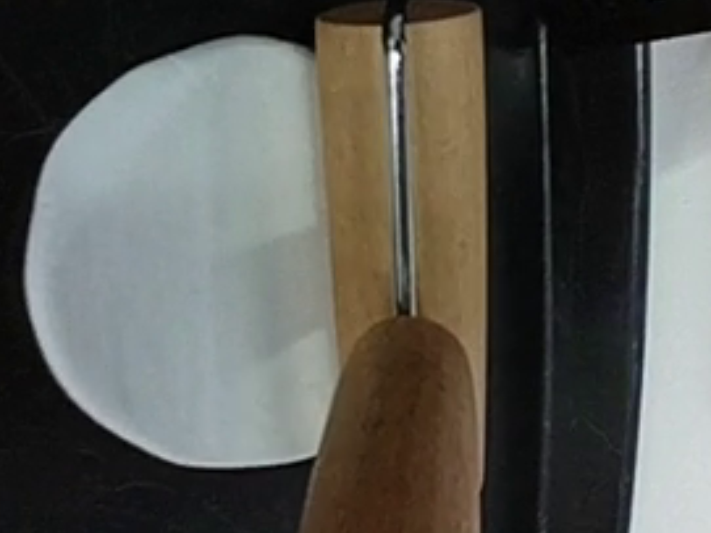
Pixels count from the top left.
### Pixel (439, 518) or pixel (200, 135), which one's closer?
pixel (439, 518)

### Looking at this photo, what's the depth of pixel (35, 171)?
approx. 146 millimetres

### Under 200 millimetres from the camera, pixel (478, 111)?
yes

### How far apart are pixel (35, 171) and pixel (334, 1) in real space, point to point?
approx. 70 millimetres

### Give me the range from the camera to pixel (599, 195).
approx. 229 millimetres

